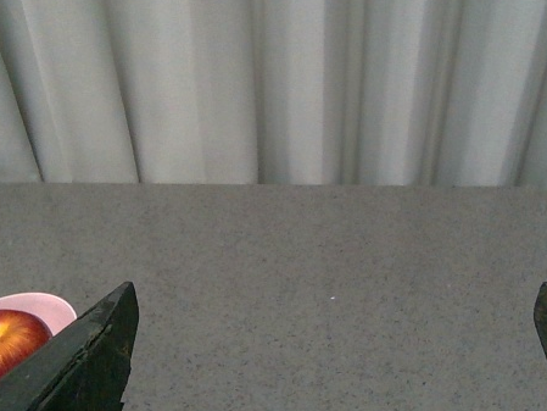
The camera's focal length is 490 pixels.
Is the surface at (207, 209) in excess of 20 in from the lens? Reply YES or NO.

YES

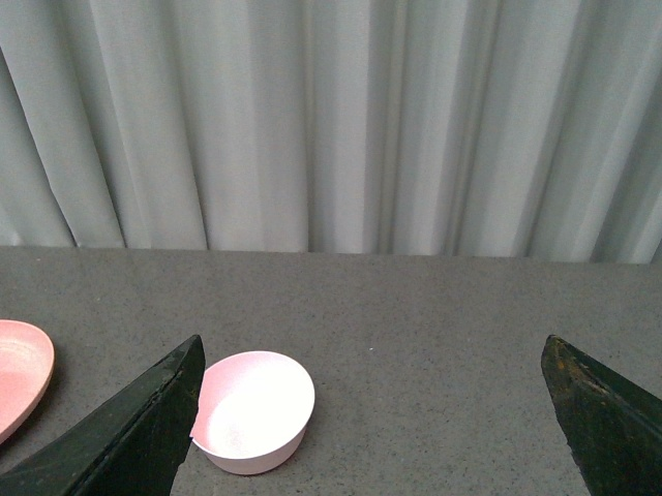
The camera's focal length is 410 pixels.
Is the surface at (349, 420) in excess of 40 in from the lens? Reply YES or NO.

NO

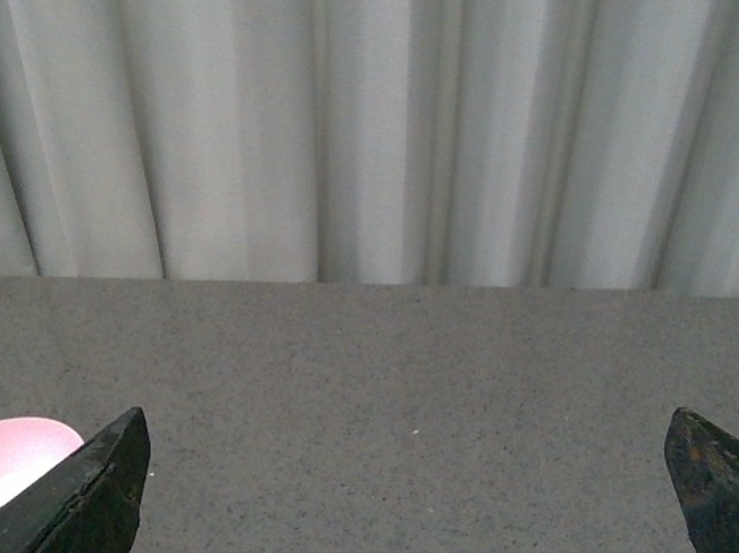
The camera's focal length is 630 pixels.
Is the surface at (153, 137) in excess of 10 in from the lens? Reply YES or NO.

YES

